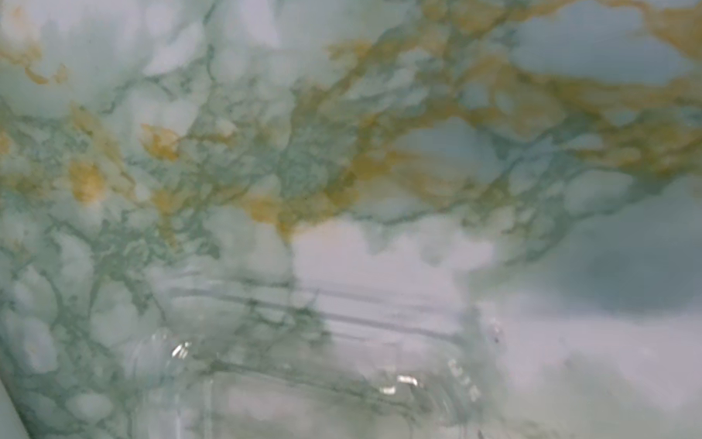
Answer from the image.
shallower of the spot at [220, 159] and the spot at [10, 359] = The spot at [220, 159].
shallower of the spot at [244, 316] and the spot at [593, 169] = The spot at [593, 169].
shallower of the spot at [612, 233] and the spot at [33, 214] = The spot at [612, 233].
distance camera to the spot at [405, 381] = 0.14 metres.
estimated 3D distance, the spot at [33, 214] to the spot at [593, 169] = 0.17 metres.
